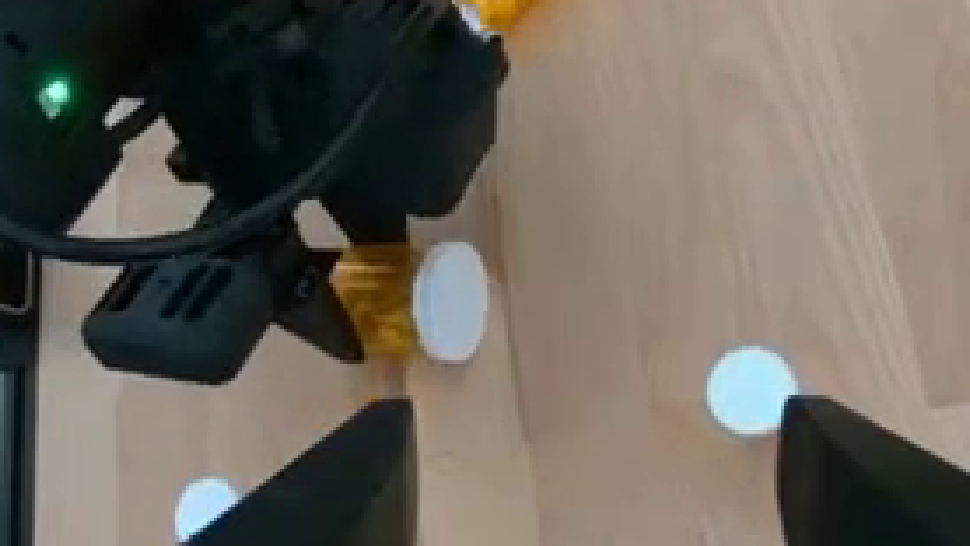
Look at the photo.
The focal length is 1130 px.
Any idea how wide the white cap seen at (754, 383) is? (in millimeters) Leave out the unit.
25

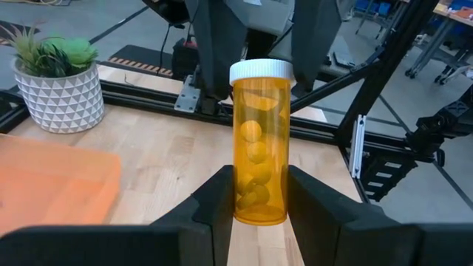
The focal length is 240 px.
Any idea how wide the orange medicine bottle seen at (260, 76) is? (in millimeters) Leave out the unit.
22

